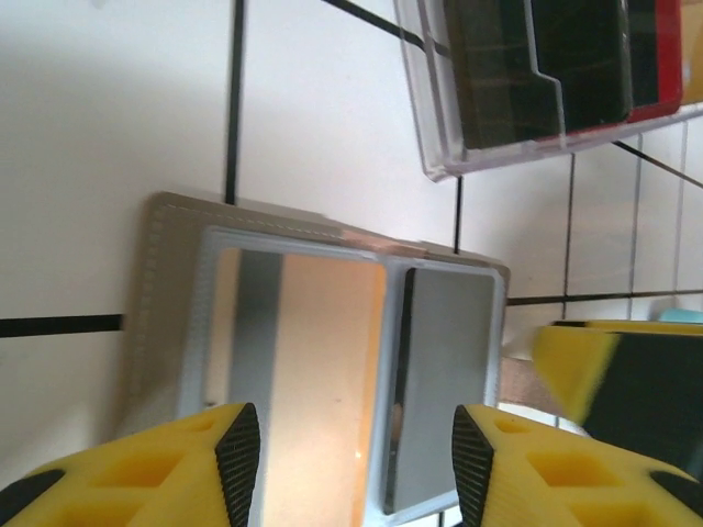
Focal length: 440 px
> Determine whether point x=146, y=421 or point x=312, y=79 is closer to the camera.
Point x=146, y=421.
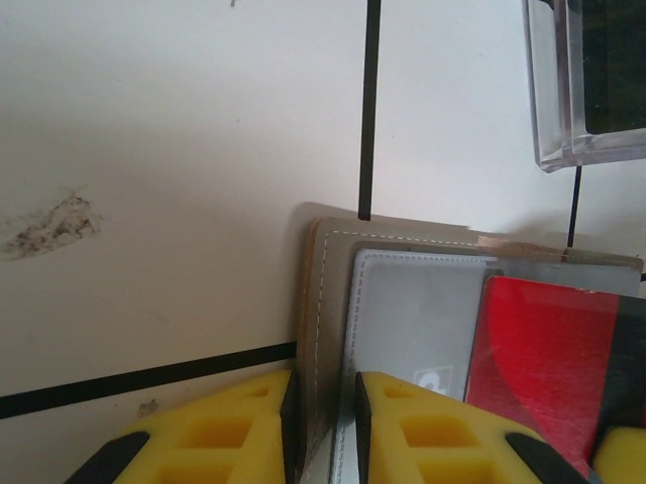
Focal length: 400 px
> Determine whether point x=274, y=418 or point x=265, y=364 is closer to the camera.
Point x=274, y=418.
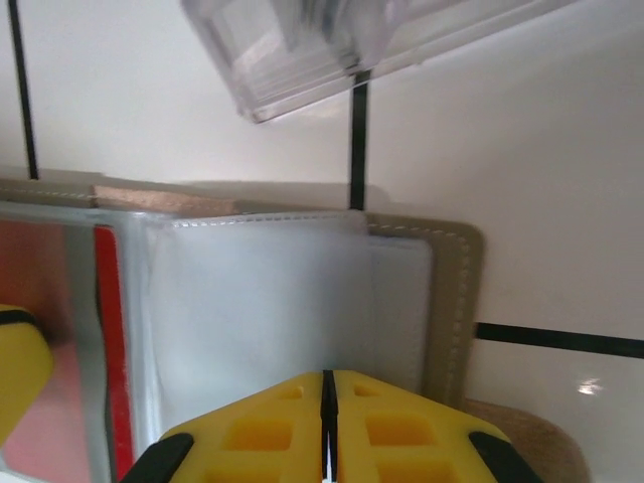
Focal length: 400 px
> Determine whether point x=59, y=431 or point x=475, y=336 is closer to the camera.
Point x=475, y=336.
